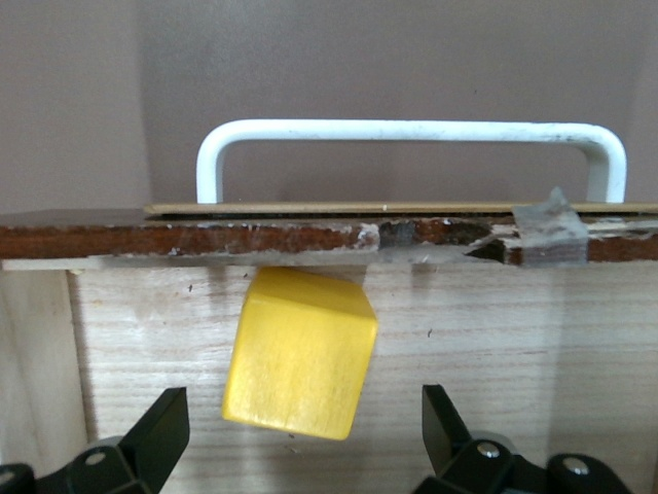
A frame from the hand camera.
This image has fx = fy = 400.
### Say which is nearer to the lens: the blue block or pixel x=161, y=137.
No blue block in view.

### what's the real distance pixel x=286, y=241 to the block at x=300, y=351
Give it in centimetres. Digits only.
4.6

